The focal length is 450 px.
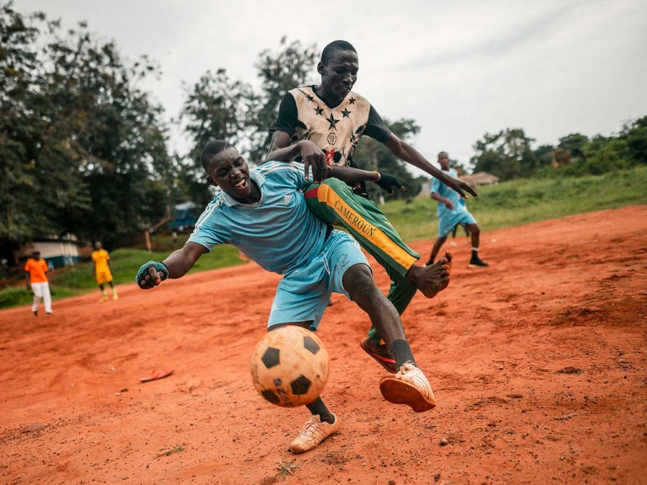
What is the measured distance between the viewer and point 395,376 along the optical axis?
2191mm

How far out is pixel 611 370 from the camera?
10.0 feet

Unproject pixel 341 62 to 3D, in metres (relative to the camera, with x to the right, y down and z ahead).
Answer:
(0.13, -1.34, 3.33)

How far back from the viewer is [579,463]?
7.09ft

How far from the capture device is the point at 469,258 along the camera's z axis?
10.5m

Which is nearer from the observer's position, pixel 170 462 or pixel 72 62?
pixel 170 462

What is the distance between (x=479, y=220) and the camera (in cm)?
2070

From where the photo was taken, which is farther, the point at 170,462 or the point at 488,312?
the point at 488,312

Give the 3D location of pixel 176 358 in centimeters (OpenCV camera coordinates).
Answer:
(-209, 164, 630)

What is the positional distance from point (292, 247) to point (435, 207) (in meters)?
26.5

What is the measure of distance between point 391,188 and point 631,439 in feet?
6.69

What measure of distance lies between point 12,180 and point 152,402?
16.9 meters

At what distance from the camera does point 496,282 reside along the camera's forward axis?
6753 millimetres

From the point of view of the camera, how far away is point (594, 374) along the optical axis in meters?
3.06

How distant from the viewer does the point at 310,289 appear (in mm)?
3054

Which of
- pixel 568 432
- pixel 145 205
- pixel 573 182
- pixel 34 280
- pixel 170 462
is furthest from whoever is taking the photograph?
pixel 145 205

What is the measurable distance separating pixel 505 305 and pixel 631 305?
4.58 ft

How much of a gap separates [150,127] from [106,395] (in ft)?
93.6

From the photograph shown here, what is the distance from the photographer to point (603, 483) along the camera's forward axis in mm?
1992

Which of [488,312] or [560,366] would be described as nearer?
[560,366]

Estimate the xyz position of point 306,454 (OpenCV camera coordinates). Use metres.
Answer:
(-0.11, 1.37, 2.89)

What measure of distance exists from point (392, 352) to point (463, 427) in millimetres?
774

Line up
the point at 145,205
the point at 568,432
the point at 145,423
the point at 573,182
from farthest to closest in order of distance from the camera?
the point at 145,205 → the point at 573,182 → the point at 145,423 → the point at 568,432
